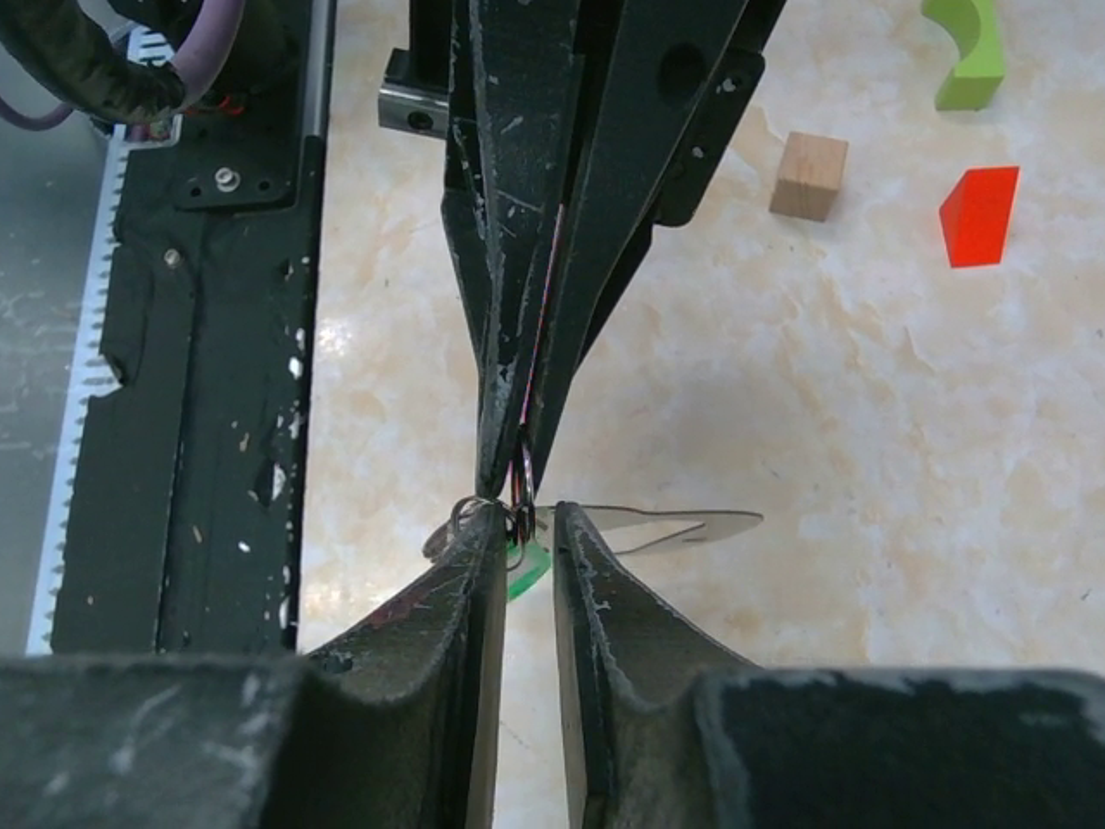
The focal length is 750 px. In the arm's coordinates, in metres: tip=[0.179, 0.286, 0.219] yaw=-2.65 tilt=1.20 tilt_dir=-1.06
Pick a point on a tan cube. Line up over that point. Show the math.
Tan cube: at (812, 164)
Going straight down, the gripper lands at: (564, 611)
Error right in the picture: about 0.125 m
Error up in the picture: about 0.213 m
Picture right, in the arm's axes = (cos(yaw), sin(yaw)) = (cos(-2.65), sin(-2.65)) = (-0.882, -0.472)
Picture up, in the arm's axes = (-sin(yaw), cos(yaw)) = (0.472, -0.882)
Move = error right * picture right + error up * picture up = 0.125 * (-0.882, -0.472) + 0.213 * (0.472, -0.882) = (-0.010, -0.247) m
Target = tip + move = (0.179, 0.286) + (-0.010, -0.247) = (0.169, 0.039) m
Length of the move = sqrt((-0.010)^2 + (-0.247)^2) = 0.247 m
Lined up before moving (within 0.02 m)? 0.247 >= 0.02, so no
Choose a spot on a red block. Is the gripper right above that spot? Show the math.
Red block: at (979, 202)
Going straight down, the gripper lands at: (564, 611)
Error right in the picture: about 0.207 m
Error up in the picture: about 0.192 m
Picture right, in the arm's axes = (cos(yaw), sin(yaw)) = (cos(-2.65), sin(-2.65)) = (-0.882, -0.472)
Picture up, in the arm's axes = (-sin(yaw), cos(yaw)) = (0.472, -0.882)
Move = error right * picture right + error up * picture up = 0.207 * (-0.882, -0.472) + 0.192 * (0.472, -0.882) = (-0.092, -0.267) m
Target = tip + move = (0.179, 0.286) + (-0.092, -0.267) = (0.087, 0.019) m
Length of the move = sqrt((-0.092)^2 + (-0.267)^2) = 0.282 m
Lined up (within 0.02 m)? 0.282 >= 0.02, so no
